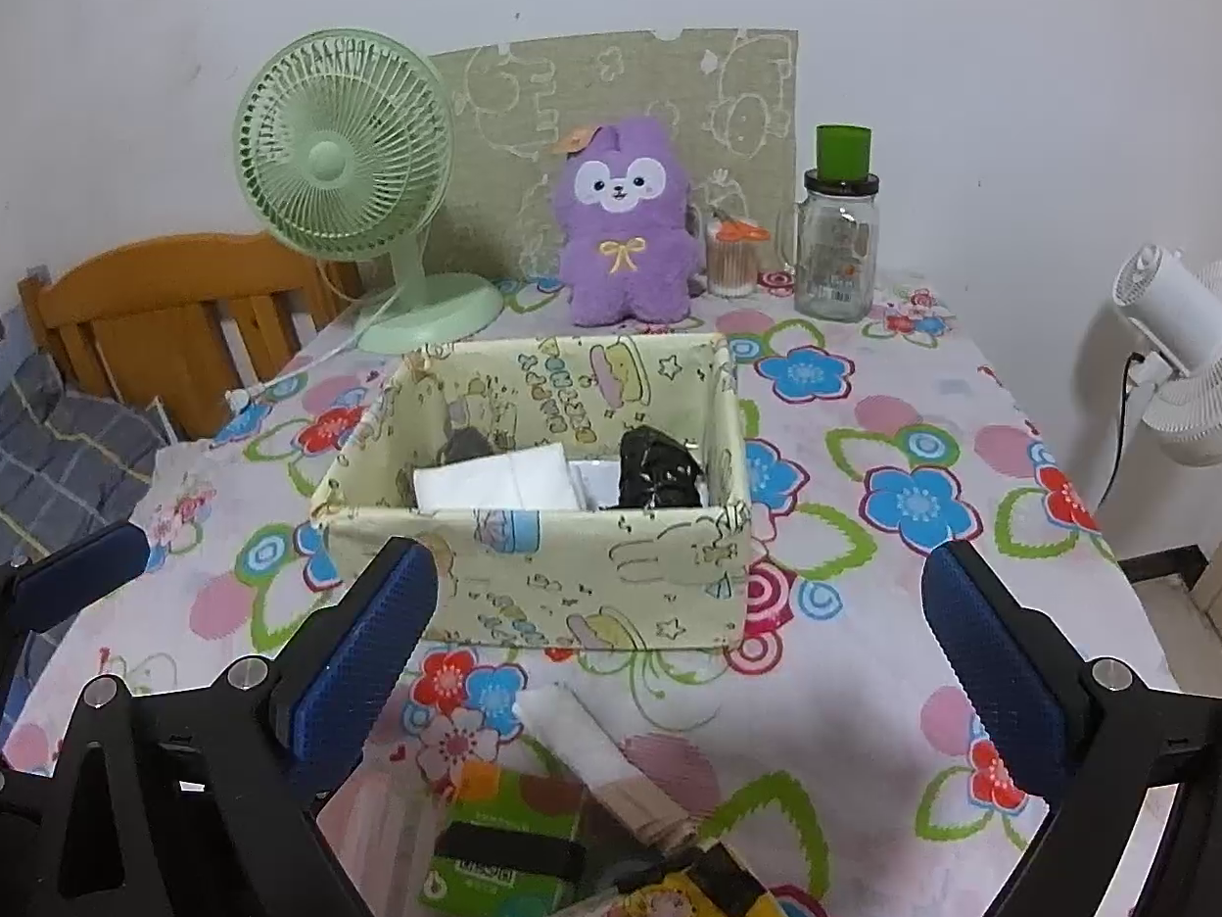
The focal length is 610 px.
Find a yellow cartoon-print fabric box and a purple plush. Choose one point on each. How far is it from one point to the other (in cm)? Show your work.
Yellow cartoon-print fabric box: pixel (641, 576), depth ≈ 23.9 cm
Purple plush: pixel (620, 205), depth ≈ 56.2 cm
Difference in the image plane ≈ 24.9 cm
Depth difference = 56.2 − 23.9 = 32.3 cm
Total distance = √(difference in the image plane² + depth difference²) = √(24.9² + 32.3²) = 40.8 cm
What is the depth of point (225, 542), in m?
0.330
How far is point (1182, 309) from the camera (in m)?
0.503
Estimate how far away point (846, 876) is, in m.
0.170
